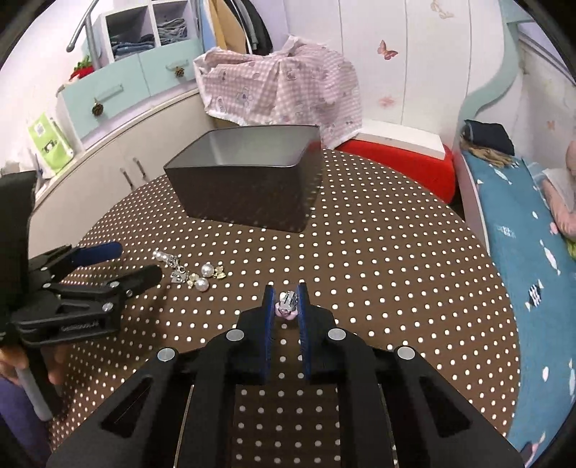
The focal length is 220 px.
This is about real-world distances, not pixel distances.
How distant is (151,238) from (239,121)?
797 mm

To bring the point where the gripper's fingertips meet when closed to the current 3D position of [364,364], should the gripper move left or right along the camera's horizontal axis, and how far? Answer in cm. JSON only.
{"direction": "right", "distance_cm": 2.6}

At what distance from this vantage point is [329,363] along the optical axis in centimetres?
6.7

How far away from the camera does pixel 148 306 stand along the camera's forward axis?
169 millimetres

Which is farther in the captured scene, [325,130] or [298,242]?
[325,130]

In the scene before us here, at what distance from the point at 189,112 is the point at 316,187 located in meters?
0.925

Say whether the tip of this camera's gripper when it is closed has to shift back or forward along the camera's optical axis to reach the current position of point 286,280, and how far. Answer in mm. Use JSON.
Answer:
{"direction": "forward", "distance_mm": 44}

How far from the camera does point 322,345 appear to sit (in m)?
0.076

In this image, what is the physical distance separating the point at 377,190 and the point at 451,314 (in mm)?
157

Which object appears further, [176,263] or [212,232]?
[212,232]

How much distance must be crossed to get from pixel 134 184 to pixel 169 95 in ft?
1.541

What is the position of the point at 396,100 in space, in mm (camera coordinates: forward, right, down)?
(1071, 712, -876)

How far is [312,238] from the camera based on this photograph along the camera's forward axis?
0.649ft

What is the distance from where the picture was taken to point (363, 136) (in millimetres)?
1097

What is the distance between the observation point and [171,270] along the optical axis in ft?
0.636

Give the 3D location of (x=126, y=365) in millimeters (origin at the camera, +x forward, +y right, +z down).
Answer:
(130, -133, 107)

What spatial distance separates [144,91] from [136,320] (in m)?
1.007

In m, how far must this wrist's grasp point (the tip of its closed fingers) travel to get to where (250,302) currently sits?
0.044

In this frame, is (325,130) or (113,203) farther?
(325,130)

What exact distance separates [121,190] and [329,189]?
2.692 ft

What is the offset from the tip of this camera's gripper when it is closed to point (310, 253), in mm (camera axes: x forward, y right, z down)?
(58, 21, -24)

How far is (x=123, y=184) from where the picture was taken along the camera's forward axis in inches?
26.81

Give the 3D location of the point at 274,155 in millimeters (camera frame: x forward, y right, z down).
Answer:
(171, -8, -67)

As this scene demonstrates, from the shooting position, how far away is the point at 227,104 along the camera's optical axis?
32.64 inches

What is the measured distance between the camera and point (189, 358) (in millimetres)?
69

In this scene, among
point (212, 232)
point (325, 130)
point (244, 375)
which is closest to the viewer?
point (244, 375)

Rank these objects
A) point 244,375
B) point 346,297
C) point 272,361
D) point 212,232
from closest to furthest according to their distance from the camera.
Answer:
point 244,375 < point 272,361 < point 346,297 < point 212,232
